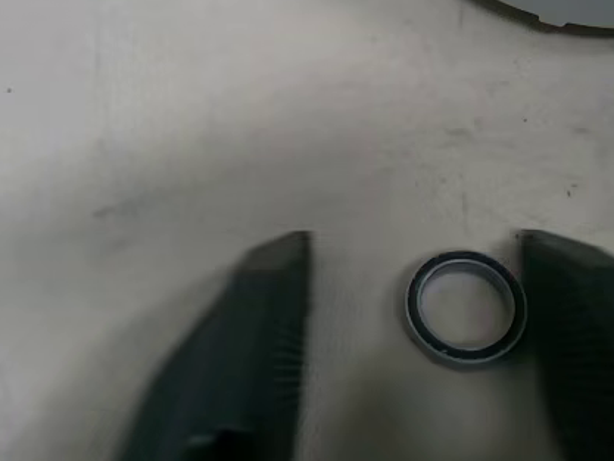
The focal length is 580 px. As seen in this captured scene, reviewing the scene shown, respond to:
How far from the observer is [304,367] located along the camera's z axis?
0.097 metres

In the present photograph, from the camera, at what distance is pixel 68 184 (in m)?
0.122

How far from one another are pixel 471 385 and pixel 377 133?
0.182ft

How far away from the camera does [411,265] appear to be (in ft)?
0.344

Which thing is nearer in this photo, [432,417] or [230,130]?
[432,417]

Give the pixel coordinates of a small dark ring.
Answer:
(467,307)

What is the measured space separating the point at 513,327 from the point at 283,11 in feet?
0.313

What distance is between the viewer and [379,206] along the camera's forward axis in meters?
0.112

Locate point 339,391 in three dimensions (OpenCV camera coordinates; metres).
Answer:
(0.005, 0.026, 0.095)

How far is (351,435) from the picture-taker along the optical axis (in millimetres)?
91

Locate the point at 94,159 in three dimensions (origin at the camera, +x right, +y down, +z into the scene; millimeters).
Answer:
(-43, -15, 124)

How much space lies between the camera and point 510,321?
0.316 ft

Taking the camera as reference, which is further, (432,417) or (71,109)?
(71,109)

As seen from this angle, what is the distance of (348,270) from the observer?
0.347 ft

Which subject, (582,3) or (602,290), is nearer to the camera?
(602,290)

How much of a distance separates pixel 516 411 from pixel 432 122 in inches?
2.41

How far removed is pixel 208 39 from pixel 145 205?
0.047 meters

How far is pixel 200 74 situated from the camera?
5.29 inches
